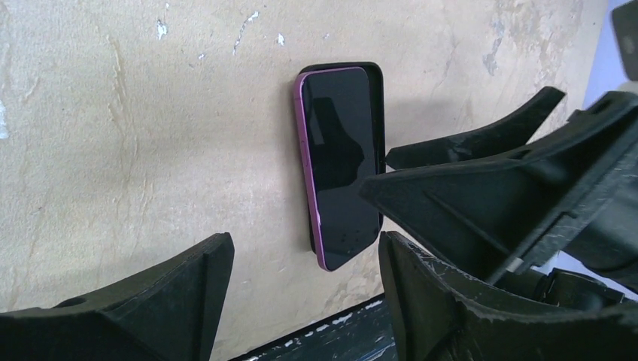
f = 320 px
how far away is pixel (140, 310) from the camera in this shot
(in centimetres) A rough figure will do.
7 cm.

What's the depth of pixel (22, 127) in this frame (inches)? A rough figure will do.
6 in.

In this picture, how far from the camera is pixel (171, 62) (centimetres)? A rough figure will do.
17 cm.

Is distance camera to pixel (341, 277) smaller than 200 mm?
No.

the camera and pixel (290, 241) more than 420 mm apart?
No.

